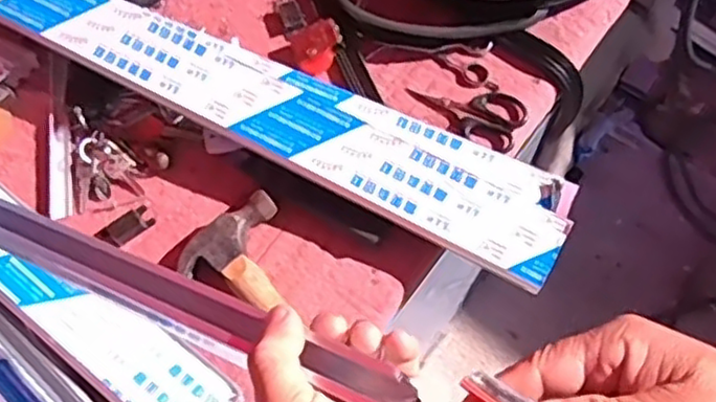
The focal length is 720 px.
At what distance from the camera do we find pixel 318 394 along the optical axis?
309 mm

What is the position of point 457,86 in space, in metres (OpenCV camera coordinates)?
(0.096, -0.111, 0.695)

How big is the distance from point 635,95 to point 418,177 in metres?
0.979

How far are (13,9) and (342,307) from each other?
0.420 metres

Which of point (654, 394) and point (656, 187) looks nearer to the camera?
point (654, 394)

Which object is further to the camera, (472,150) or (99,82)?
(99,82)

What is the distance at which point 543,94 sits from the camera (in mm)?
688

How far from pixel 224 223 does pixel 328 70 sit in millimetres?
183

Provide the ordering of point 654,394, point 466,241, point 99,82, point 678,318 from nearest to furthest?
point 654,394
point 466,241
point 99,82
point 678,318

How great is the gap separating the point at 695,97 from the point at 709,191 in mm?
193

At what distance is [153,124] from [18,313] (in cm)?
21.4

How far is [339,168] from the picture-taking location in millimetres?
622

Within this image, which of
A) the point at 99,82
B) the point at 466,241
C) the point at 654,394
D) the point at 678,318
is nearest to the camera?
the point at 654,394

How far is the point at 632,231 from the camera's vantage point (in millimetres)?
1354

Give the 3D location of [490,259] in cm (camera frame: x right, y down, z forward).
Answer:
(11.0, 4.8, 59.9)

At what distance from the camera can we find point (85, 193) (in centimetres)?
68.2

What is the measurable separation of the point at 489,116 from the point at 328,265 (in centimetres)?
20.6

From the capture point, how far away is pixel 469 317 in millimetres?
1298

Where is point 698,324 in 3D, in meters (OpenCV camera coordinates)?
(0.618, 0.223, 1.306)

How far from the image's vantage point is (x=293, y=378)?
30.6 cm

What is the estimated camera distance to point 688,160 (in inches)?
55.21

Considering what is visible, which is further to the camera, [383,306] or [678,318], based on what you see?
[678,318]

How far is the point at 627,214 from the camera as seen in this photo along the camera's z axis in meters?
1.366
